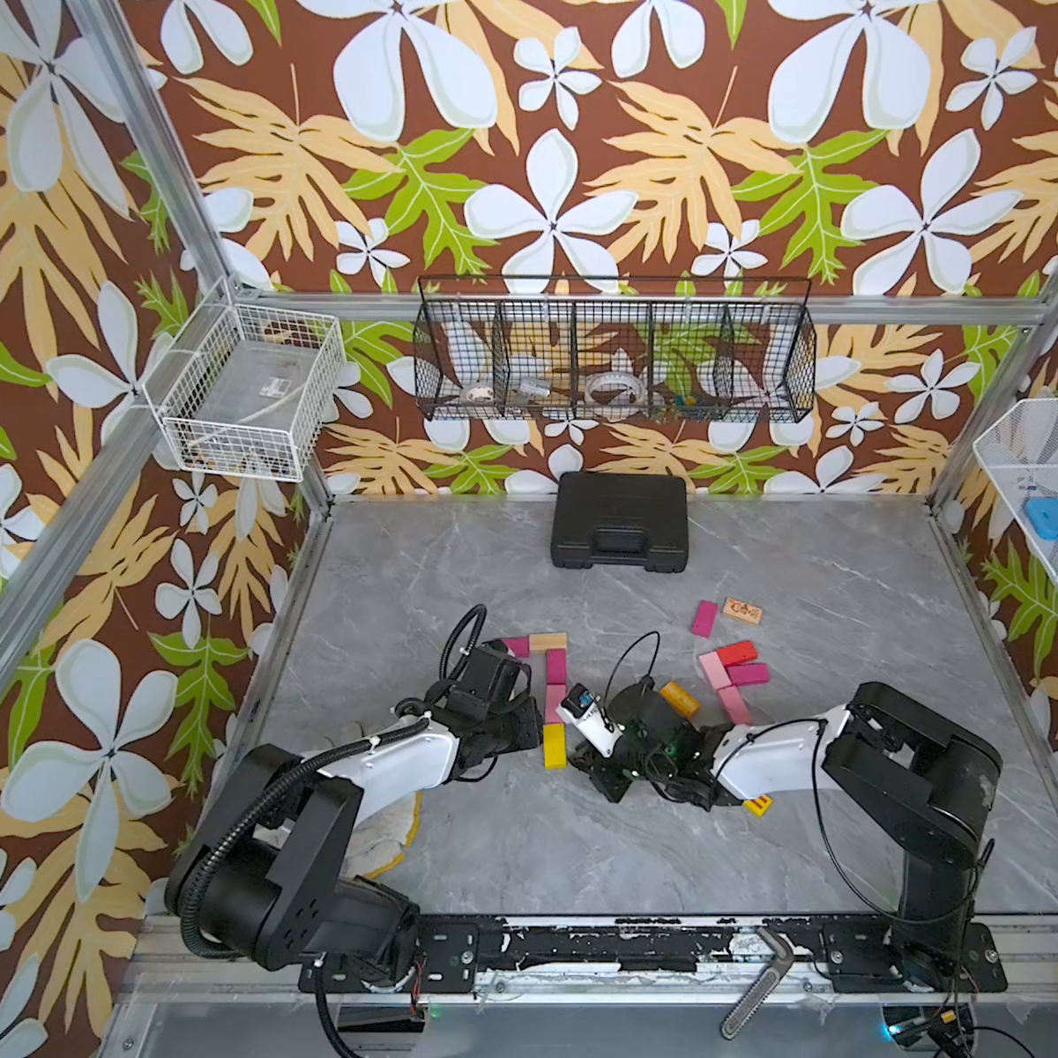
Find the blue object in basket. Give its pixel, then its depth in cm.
(1049, 519), 83.7 cm
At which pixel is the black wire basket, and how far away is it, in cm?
(521, 346), 98.9 cm
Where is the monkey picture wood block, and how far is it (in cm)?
(735, 608), 105.9 cm
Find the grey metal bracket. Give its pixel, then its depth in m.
(747, 1009), 0.717 m
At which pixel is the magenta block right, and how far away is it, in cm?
(739, 674), 100.2 cm
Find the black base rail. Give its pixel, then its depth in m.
(448, 955), 0.754 m
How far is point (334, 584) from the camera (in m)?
1.110
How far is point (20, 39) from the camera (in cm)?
61.5
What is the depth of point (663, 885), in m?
0.811
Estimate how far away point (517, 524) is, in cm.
119.5
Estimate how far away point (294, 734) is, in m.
0.932
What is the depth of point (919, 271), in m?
0.922
